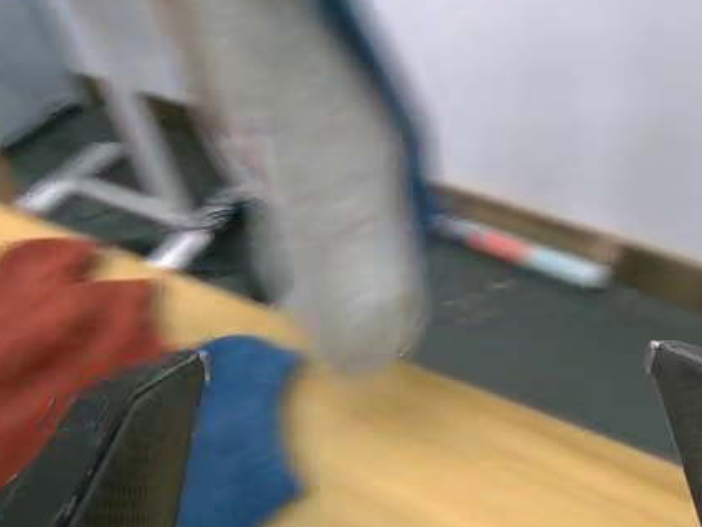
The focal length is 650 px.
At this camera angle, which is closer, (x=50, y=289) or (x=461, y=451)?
(x=461, y=451)

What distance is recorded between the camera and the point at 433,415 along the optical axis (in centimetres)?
27.6

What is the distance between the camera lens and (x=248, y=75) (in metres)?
0.227

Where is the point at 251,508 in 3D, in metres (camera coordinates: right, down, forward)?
(-0.040, 0.099, 0.257)

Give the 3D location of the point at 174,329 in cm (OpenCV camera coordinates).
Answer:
(-9.0, 3.4, 33.4)

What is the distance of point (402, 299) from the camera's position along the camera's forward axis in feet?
0.893

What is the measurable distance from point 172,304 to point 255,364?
2.78 inches

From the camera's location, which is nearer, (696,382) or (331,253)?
(696,382)

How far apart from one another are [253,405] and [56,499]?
228mm

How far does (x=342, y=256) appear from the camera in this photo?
0.261 meters

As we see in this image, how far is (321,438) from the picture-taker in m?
0.277

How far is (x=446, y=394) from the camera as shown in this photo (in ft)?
0.925

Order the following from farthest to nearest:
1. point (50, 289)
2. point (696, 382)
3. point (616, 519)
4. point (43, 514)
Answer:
1. point (50, 289)
2. point (616, 519)
3. point (696, 382)
4. point (43, 514)

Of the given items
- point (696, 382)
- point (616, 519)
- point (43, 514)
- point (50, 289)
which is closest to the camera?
point (43, 514)

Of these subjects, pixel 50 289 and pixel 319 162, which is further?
pixel 50 289

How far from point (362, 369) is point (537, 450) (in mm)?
83

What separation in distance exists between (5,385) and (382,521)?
195mm

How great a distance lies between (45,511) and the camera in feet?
0.201

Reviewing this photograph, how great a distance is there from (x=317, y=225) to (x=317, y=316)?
41 millimetres

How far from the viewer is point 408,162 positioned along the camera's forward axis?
0.854 ft

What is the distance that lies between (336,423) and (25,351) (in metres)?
0.165

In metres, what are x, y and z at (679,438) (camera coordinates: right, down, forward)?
(0.049, 0.026, 0.093)

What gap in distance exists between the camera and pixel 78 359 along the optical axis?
0.316 m
